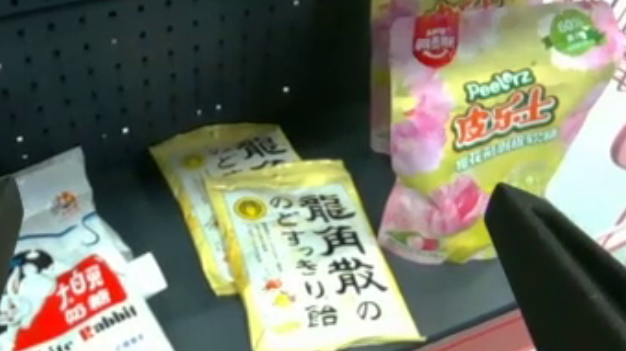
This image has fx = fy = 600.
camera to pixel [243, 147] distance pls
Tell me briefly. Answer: Roughly 58.8 cm from the viewpoint.
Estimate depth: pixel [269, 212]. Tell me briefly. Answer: Roughly 51.7 cm from the viewpoint.
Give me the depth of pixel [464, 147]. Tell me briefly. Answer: Roughly 48.2 cm from the viewpoint.
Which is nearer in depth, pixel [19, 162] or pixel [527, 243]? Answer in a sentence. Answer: It's pixel [527, 243].
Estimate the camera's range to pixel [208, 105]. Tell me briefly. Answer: Looks like 59.7 cm.
